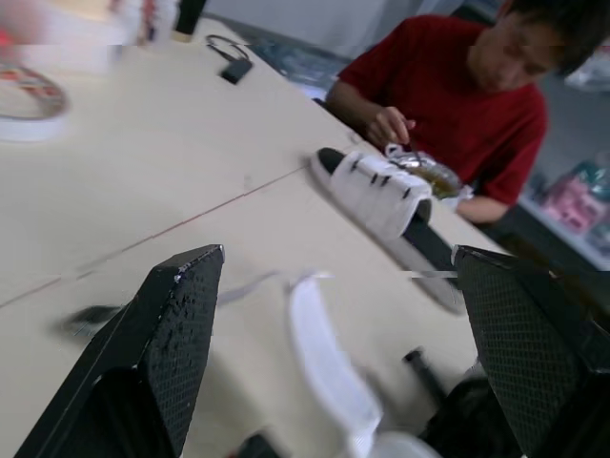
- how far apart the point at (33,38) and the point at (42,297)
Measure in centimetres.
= 25.8
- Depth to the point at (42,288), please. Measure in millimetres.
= 201
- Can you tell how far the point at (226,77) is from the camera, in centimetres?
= 56.0
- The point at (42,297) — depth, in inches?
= 7.8
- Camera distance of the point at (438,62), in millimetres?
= 889
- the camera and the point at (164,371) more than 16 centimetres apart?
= no
